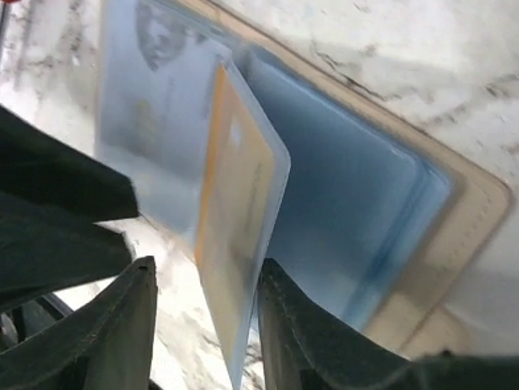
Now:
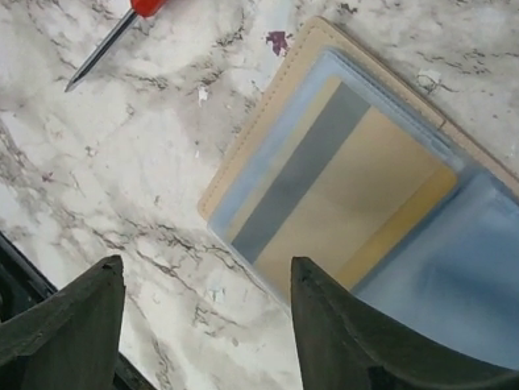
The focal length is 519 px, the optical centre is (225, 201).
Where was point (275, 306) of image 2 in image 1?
[172, 243]
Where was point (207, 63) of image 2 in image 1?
[70, 31]
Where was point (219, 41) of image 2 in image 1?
[71, 6]
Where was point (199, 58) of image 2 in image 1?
[64, 28]
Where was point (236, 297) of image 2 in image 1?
[147, 245]
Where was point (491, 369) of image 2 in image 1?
on the gripper
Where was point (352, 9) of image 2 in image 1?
out of view
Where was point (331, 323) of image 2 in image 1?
on the gripper
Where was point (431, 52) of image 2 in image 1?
out of view
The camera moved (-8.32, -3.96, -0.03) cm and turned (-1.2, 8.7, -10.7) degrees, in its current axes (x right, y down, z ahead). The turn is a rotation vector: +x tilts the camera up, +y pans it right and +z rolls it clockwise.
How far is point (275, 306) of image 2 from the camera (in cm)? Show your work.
In image 1: (172, 243)
Lens distortion: small
Corrected for the turn = (172, 243) rotated by (1.2, -8.7, 10.7) degrees = (85, 215)
Disparity in x = 85 - 275 = -190 px
Pixels from centre = 85 - 225 = -140 px
Depth = (focal length × move right - pixels from centre × move ahead) / disparity = (519 × (-8.32) - (-140) × (-0.03)) / (-190) = (-4318.08 - 4.2) / (-190) = -4322.28 / (-190) = 22.7 cm
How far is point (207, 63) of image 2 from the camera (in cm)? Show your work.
In image 1: (70, 31)
Lens distortion: small
Corrected for the turn = (70, 31) rotated by (1.2, -8.7, 10.7) degrees = (17, -26)
Disparity in x = 17 - 207 = -190 px
Pixels from centre = 17 - 225 = -208 px
Depth = (focal length × move right - pixels from centre × move ahead) / disparity = (519 × (-8.32) - (-208) × (-0.03)) / (-190) = (-4318.08 - 6.24) / (-190) = -4324.32 / (-190) = 22.8 cm
